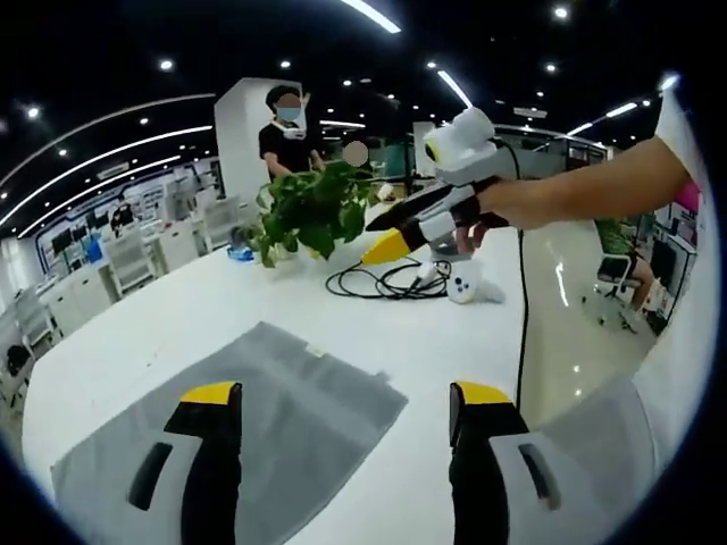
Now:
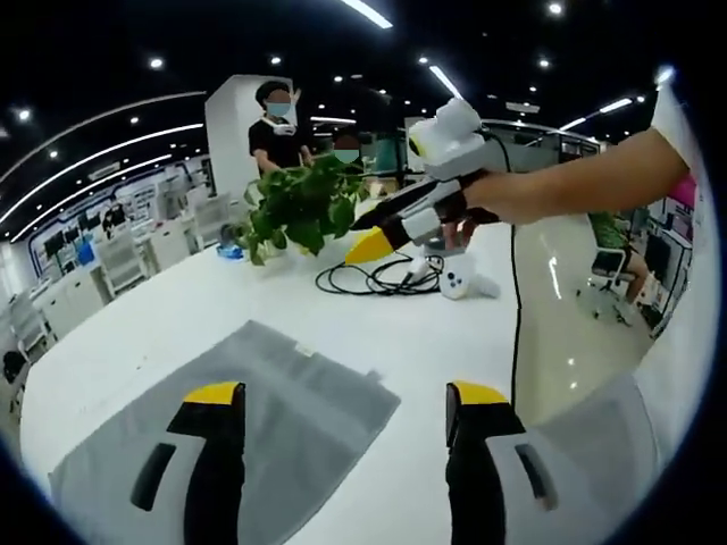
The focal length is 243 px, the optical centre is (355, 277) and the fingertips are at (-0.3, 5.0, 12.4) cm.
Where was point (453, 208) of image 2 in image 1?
[467, 212]
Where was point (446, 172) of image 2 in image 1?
[461, 177]
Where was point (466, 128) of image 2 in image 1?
[480, 137]
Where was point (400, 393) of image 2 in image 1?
[407, 393]
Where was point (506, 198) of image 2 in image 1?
[517, 203]
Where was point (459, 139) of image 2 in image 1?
[474, 147]
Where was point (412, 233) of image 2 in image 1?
[429, 235]
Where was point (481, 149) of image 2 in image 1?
[493, 156]
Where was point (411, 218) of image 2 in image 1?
[428, 221]
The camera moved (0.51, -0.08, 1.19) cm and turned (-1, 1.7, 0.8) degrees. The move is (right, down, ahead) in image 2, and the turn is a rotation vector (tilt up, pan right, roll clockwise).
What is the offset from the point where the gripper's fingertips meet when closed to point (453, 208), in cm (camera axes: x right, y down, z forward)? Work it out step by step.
In image 1: (467, 212)
Lens distortion: small
With the camera's turn undone = (467, 212) rotated by (1, -1.7, -0.8) degrees = (458, 207)
Parallax in x = 458 − 453 = 5 px, too small to triangulate
Depth ≈ 20.4 cm
Right of the camera ≈ 9.1 cm
Down from the camera ≈ -6.3 cm
Offset = (right, down, depth) − fingertips = (9.1, -6.3, 20.4) − (-0.3, 5.0, 12.4) = (9.4, -11.3, 8.0) cm
Between the fingers? no
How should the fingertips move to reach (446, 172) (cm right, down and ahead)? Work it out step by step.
In image 1: (461, 177)
Lens distortion: too large to triangulate
Depth ≈ 20.1 cm
Right of the camera ≈ 8.6 cm
Down from the camera ≈ -9.9 cm
Offset = (right, down, depth) − fingertips = (8.6, -9.9, 20.1) − (-0.3, 5.0, 12.4) = (8.9, -14.9, 7.7) cm
Between the fingers? no
